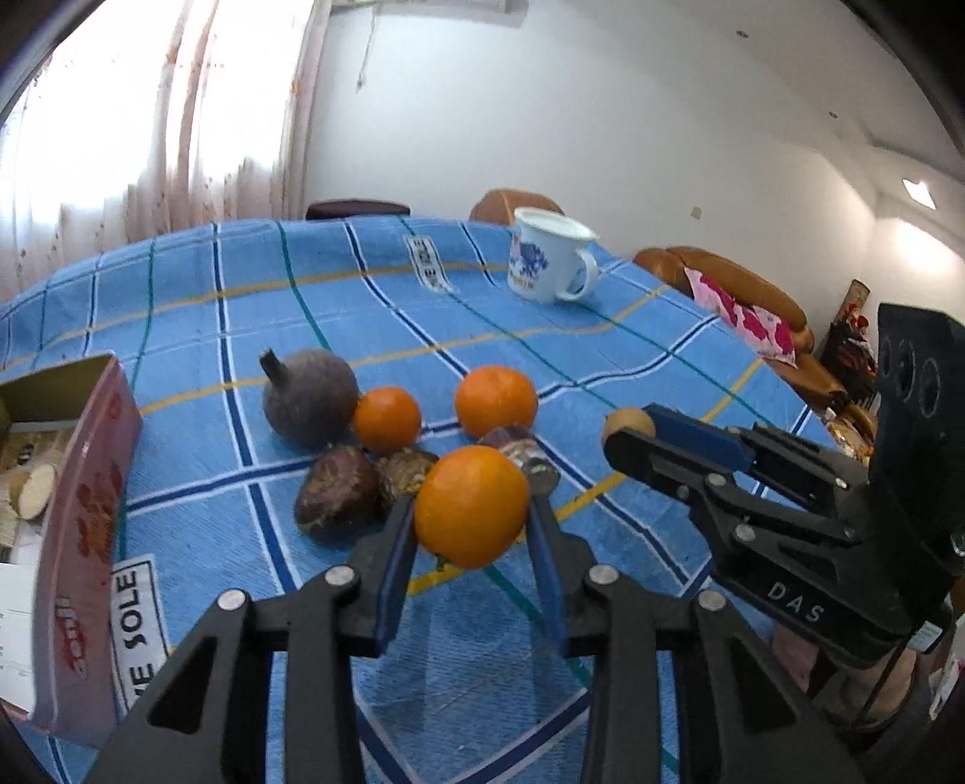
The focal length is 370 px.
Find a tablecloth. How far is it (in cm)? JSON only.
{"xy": [181, 314], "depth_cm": 25.3}
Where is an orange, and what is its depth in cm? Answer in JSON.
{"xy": [472, 507], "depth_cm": 10.1}
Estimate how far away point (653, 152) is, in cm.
188.4
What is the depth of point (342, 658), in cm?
5.8
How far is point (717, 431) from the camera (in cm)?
13.9
